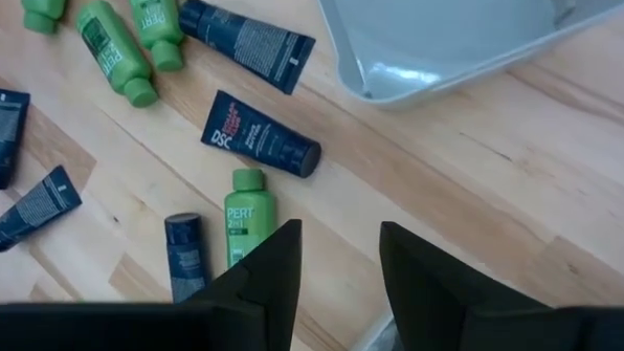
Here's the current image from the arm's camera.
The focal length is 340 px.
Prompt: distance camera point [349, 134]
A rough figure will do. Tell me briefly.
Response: Roughly 25 cm from the viewpoint.

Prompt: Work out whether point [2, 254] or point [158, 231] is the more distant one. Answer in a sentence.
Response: I'd go with point [2, 254].

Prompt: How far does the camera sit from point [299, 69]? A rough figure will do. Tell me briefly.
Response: Maybe 26 cm.

